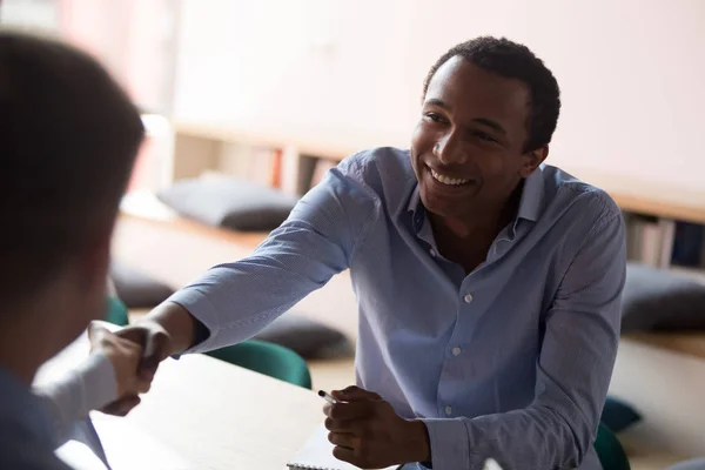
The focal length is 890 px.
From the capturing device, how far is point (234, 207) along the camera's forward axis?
380 cm

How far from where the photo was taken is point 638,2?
3377 millimetres

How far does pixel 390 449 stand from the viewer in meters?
1.28

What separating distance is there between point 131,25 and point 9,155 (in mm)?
4654

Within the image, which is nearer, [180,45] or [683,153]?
[683,153]

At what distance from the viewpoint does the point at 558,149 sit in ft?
11.9

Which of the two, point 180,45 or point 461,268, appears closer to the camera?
point 461,268

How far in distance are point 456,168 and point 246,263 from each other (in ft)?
1.33

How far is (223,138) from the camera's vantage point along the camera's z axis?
4305 mm

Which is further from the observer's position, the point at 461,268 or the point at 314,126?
the point at 314,126

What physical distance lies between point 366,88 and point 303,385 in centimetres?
243

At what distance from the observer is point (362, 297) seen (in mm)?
1724

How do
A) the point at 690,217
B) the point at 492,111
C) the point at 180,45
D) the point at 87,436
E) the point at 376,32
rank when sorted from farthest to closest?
the point at 180,45 > the point at 376,32 > the point at 690,217 > the point at 492,111 > the point at 87,436

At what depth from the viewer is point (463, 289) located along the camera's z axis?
161cm

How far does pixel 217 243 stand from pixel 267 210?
0.26 m

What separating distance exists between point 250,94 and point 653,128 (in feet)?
7.17

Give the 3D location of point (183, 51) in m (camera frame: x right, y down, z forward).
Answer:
(-0.94, -1.03, 4.96)

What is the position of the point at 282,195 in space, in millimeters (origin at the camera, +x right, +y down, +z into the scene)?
(-315, -177, 3994)

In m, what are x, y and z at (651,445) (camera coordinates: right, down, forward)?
(0.90, 0.64, 2.68)

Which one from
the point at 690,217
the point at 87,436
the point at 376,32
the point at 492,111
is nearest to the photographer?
the point at 87,436

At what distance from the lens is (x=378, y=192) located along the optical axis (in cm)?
173

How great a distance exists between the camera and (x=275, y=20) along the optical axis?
178 inches

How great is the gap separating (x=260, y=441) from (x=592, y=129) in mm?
2408
